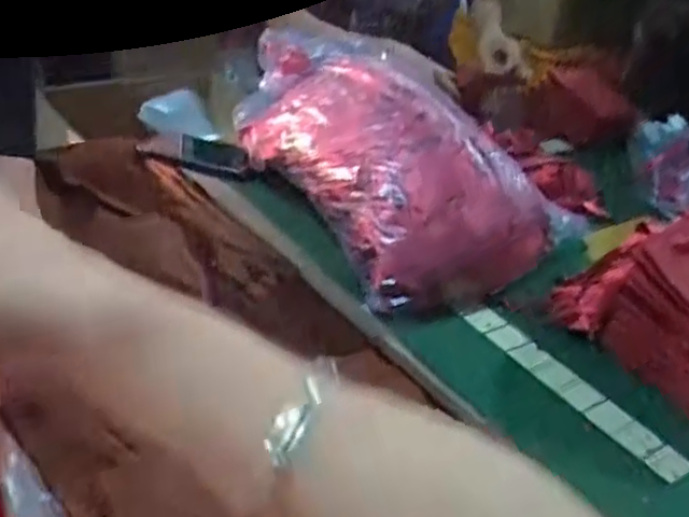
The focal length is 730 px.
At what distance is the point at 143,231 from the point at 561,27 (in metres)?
1.33

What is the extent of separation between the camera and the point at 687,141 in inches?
40.69

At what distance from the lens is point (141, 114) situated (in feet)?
5.05

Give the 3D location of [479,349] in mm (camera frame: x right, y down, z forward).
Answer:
(133, 90, 718)

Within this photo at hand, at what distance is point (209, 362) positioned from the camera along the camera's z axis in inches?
8.67

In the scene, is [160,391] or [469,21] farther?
[469,21]

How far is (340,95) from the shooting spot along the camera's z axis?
32.07 inches

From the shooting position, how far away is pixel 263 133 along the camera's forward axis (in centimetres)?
92.1

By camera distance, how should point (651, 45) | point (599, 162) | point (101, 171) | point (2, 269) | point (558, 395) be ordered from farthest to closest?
point (651, 45), point (599, 162), point (101, 171), point (558, 395), point (2, 269)

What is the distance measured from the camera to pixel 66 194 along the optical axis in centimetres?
85.8

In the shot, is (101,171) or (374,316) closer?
(374,316)

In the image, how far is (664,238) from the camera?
706mm

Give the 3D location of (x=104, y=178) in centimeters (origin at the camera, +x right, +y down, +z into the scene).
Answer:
(-29.1, -9.7, 88.3)

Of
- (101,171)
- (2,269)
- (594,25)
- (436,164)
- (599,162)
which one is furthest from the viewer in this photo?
(594,25)

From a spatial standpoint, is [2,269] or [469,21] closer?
[2,269]

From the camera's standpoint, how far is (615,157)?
1217 mm

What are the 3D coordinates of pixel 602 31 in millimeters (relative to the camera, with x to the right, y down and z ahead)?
(575, -505, 1621)

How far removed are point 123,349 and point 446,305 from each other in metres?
0.55

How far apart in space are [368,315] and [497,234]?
0.15 m

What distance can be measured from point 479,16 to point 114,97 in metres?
0.86

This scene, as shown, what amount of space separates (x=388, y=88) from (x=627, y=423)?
16.82 inches

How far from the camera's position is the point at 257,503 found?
21.6 centimetres

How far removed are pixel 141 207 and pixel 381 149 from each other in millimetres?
294
